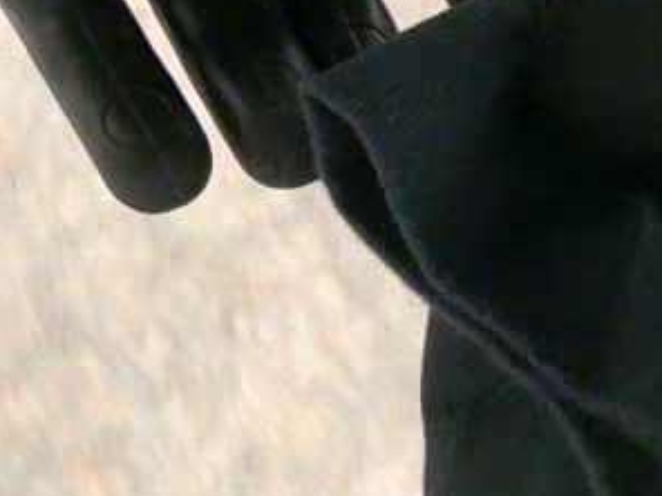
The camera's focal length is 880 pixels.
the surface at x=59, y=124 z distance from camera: 64.9 centimetres
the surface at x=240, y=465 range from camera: 67.9 centimetres
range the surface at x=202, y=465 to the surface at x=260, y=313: 12.1 centimetres
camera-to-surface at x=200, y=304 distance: 66.9 centimetres
